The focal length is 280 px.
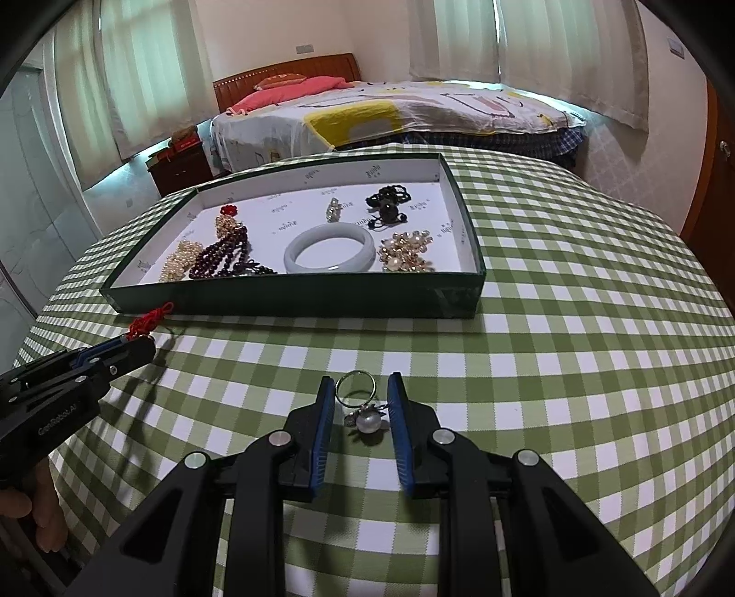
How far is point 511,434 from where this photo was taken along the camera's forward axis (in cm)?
10.9

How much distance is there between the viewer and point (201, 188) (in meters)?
0.33

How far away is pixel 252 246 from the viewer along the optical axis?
0.798 feet

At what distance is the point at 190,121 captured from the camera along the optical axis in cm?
157.0

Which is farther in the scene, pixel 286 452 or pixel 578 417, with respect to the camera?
pixel 578 417

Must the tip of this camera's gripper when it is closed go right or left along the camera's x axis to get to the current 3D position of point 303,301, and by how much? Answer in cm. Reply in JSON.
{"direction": "left", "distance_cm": 3.4}

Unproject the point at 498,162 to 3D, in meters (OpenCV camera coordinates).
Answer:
(0.239, -0.263, 0.390)

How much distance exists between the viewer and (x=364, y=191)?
28.6cm

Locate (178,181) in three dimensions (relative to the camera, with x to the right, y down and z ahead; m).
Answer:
(-1.376, -1.025, 1.641)

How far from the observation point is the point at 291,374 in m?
0.15

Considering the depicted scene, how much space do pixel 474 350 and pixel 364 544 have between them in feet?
0.37

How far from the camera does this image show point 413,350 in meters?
0.15

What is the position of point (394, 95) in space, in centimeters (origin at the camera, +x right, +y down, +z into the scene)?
(10.7, -66.2, 65.2)

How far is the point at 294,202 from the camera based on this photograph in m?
0.29

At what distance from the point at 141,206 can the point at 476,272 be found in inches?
109.43

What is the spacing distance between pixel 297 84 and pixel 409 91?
138.5 centimetres

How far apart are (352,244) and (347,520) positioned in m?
0.19

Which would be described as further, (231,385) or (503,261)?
(503,261)

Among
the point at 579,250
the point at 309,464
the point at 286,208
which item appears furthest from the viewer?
the point at 286,208

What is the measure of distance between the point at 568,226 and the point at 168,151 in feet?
7.75

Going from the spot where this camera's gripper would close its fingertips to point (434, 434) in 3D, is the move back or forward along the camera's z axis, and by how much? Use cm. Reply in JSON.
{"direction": "back", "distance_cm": 5.5}

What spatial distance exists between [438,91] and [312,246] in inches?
42.43

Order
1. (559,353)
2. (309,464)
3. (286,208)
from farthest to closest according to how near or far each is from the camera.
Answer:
(286,208), (559,353), (309,464)

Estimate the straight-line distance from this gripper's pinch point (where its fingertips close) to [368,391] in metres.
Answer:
0.009

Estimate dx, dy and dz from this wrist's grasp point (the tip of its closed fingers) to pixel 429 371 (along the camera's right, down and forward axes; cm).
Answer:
(3.5, -0.8, 1.0)

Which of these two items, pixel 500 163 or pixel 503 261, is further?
pixel 500 163

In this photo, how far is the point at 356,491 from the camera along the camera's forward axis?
10.4cm
